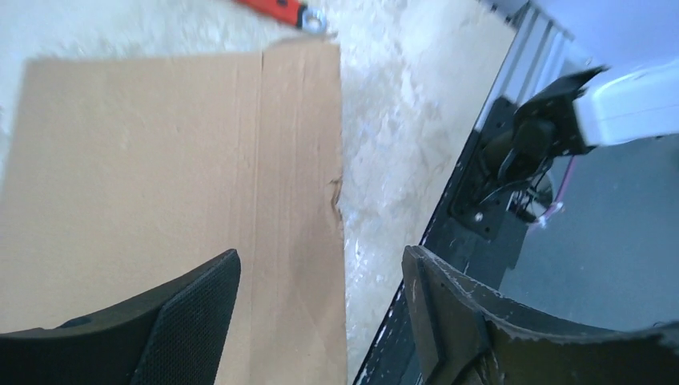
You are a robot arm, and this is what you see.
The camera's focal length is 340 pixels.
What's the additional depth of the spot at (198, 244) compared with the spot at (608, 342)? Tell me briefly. Depth difference is 18.8 cm.
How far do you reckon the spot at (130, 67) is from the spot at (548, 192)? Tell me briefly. Straight line: 49.6 cm.
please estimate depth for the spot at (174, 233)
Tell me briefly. About 23.4 cm.
